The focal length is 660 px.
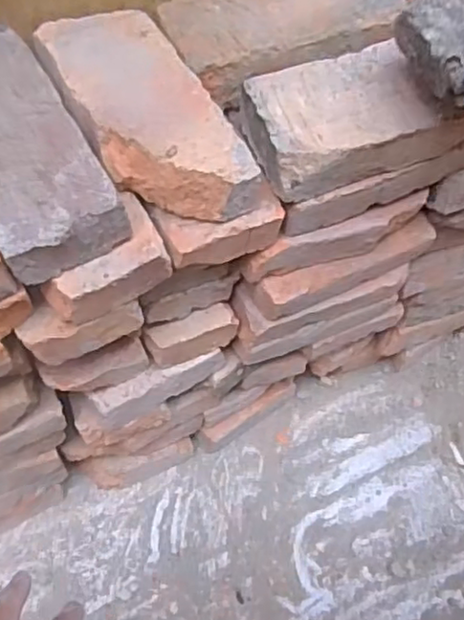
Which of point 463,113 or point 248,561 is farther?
point 248,561

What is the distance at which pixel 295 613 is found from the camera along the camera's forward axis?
725mm

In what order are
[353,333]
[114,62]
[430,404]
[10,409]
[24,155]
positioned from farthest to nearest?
[430,404]
[353,333]
[10,409]
[114,62]
[24,155]

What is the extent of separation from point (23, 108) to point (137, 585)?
50.9 centimetres

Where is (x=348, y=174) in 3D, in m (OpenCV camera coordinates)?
(0.085, -0.096, 0.491)

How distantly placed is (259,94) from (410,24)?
108mm

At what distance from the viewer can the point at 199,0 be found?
532 millimetres

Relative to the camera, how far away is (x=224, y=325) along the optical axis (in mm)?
585

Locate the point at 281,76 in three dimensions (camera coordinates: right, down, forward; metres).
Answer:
(0.036, -0.167, 0.494)

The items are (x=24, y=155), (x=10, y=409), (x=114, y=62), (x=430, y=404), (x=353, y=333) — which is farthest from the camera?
(x=430, y=404)

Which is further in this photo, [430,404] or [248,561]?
[430,404]

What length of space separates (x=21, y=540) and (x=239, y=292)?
1.309 ft

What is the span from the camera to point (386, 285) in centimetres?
66.0

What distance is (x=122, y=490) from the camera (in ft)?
2.52

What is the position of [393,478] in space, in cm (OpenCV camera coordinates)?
(20.3, 21.4, 81.0)

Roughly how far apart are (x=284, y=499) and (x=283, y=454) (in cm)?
5.5

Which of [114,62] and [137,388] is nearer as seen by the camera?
[114,62]

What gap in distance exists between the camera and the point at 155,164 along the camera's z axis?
445 mm

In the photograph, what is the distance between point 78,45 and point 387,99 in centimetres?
22.5

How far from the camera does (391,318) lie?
75.4 cm

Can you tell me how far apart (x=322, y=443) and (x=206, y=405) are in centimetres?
19.2

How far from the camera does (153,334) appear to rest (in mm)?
584

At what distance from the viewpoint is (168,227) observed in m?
0.47
